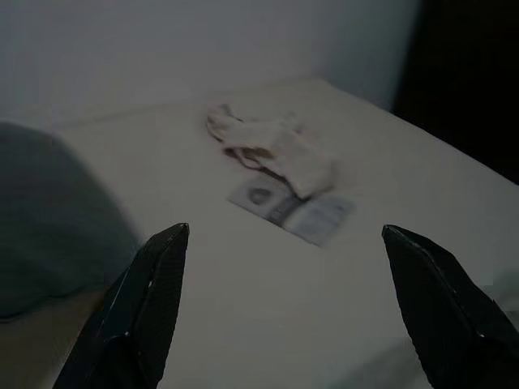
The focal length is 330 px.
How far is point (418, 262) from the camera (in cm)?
8.9
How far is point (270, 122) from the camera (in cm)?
70.7
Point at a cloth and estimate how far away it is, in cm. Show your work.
Pixel: (272, 145)
Opposite edges: (258, 168), (289, 115)
Size in the image = √((289 - 258)² + (168 - 115)²) = 61 px
Physical size ≈ 13.5 cm
Depth = focal length × physical size / size in the image = 330 × 13.5 / 61 = 73.0 cm
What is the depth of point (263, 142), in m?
0.678
